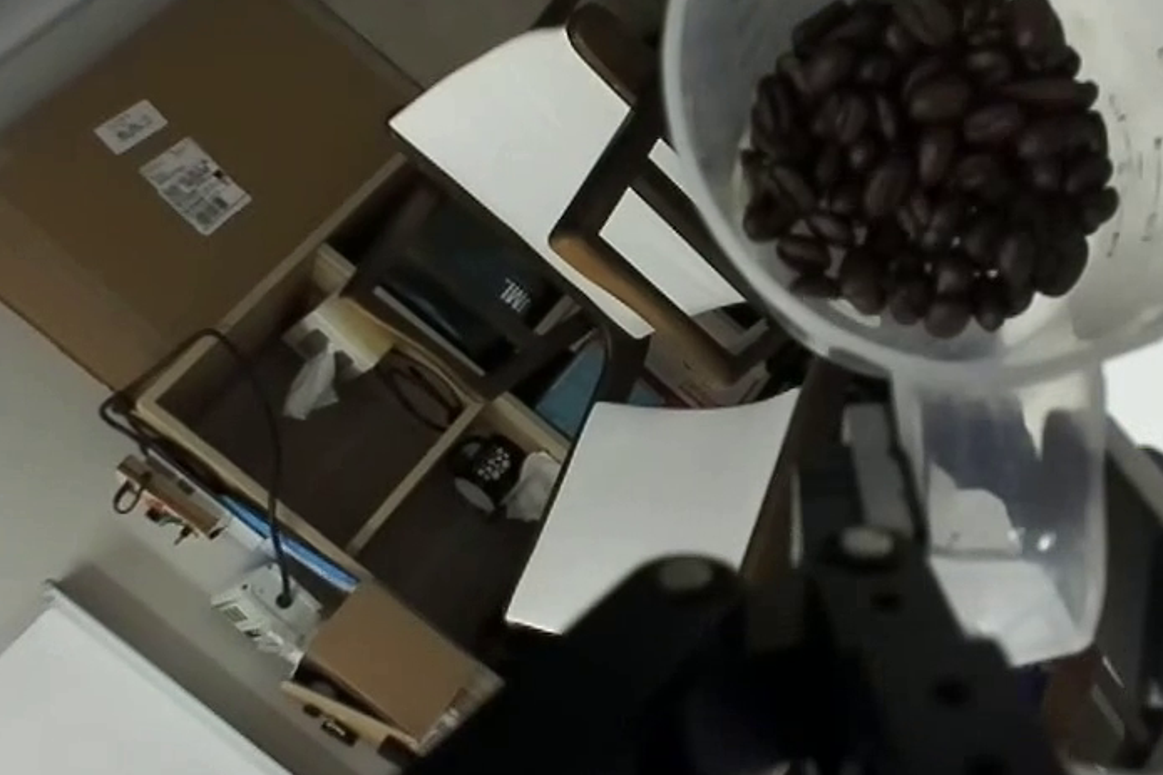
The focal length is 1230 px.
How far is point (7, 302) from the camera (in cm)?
213.0
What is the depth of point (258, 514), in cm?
185.0
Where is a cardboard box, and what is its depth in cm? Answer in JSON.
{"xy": [143, 196], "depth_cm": 227.7}
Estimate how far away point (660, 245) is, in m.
1.260
